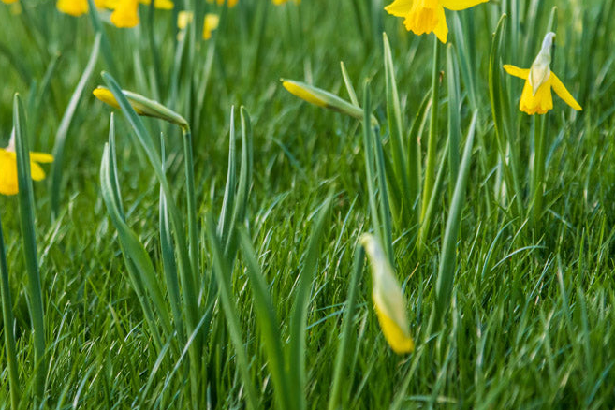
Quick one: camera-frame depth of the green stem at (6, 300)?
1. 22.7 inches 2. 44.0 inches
1
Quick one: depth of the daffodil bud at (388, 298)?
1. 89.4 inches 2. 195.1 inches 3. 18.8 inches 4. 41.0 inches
3
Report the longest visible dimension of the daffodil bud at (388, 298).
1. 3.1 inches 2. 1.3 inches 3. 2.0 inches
3
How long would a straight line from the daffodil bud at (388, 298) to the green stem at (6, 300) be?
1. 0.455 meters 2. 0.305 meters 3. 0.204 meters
3
